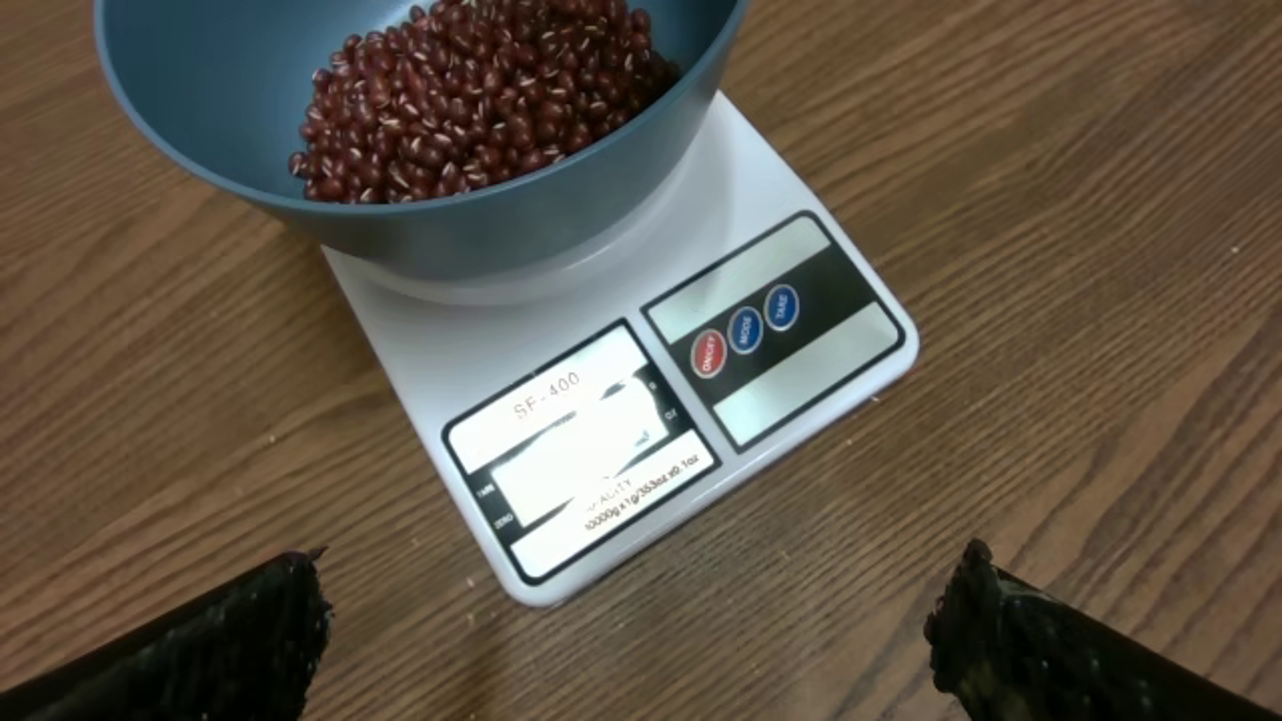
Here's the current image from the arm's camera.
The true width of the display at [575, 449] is 6.8 centimeters.
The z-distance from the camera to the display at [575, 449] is 19.8 centimeters.
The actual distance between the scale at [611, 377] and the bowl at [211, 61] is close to 14.9 centimeters.
